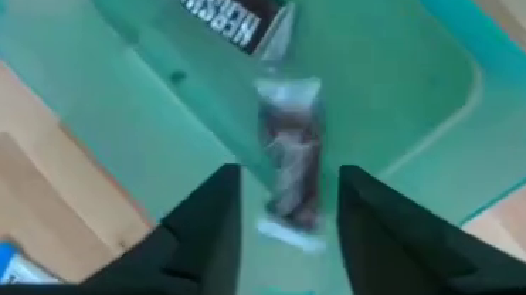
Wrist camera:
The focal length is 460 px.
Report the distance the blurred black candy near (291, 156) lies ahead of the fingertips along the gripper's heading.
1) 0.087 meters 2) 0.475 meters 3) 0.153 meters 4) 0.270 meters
1)
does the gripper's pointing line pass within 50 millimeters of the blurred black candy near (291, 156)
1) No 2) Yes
2)
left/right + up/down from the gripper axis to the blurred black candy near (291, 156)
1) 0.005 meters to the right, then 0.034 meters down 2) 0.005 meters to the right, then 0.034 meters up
1)
